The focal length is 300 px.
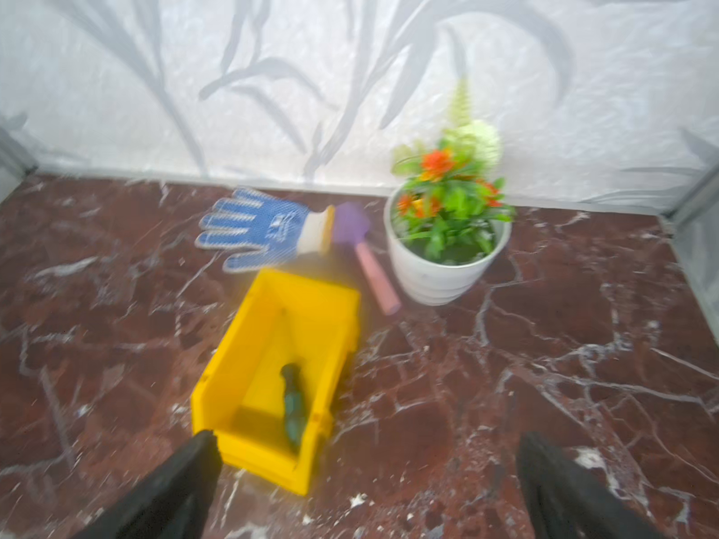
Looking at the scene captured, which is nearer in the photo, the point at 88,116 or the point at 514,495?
the point at 514,495

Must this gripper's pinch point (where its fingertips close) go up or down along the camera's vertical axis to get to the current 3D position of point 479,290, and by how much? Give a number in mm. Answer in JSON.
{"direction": "up", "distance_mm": 25}

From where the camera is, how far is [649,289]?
1.268 ft

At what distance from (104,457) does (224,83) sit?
477 mm

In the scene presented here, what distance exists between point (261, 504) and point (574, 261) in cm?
47.5

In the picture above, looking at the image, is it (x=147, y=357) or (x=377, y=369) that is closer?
(x=377, y=369)

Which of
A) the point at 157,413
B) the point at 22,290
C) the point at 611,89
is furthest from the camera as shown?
the point at 22,290

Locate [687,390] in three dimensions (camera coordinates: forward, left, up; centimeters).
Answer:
(32.1, -36.0, -12.4)

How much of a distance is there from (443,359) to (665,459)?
22.8 centimetres

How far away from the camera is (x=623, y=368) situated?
0.339 metres

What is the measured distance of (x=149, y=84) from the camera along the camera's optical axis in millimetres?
481

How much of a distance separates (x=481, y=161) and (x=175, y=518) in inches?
12.52

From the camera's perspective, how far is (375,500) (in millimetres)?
296

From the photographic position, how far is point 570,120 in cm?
41.3

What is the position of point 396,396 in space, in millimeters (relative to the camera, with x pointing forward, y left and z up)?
(345, -43, -136)

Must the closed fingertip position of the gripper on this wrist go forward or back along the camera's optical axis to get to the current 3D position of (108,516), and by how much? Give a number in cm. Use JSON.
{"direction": "back", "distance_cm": 3.1}

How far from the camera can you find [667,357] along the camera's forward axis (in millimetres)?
341

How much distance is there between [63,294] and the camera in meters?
0.458

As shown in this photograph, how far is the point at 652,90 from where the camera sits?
37.7 cm

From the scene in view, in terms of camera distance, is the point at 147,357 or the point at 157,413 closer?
the point at 157,413

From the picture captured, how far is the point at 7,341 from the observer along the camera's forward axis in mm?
423

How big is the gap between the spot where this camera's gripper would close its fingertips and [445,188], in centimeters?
22.8

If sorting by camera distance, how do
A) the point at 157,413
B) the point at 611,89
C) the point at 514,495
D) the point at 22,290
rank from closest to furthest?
the point at 514,495
the point at 157,413
the point at 611,89
the point at 22,290

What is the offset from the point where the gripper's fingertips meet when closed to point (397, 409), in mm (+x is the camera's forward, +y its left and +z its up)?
(243, -41, -95)

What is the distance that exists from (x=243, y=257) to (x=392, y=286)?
23.0 cm

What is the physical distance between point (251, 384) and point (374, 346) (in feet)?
0.507

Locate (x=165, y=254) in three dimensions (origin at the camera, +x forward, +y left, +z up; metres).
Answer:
(0.485, 0.305, 0.023)
